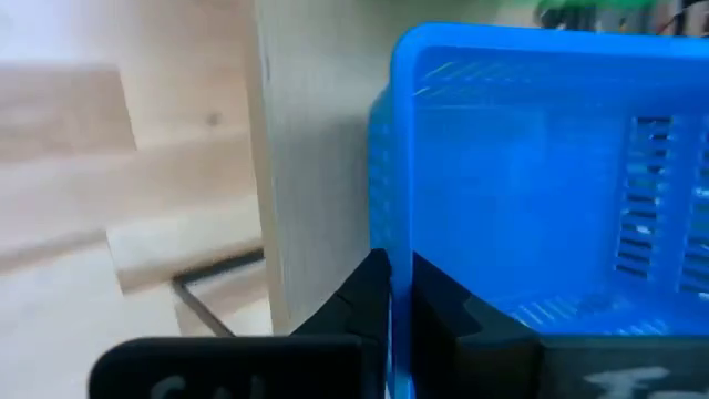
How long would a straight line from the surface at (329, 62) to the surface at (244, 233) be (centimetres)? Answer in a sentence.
Measured point to point, the surface at (329, 62) and the surface at (244, 233) are 14.2 cm apart.

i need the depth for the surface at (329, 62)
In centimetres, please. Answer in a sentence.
Seen from the camera, the surface at (329, 62) lies at a depth of 25.7 cm.

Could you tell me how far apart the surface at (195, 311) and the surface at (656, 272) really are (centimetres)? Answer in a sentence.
The surface at (656, 272) lies at a distance from the surface at (195, 311) of about 28.5 cm.

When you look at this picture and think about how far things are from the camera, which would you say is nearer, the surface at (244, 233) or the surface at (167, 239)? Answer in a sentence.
Of the surface at (167, 239) and the surface at (244, 233), the one nearer the lens is the surface at (167, 239).

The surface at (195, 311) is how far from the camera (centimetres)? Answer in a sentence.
The distance between the lens and the surface at (195, 311) is 25.7 cm.

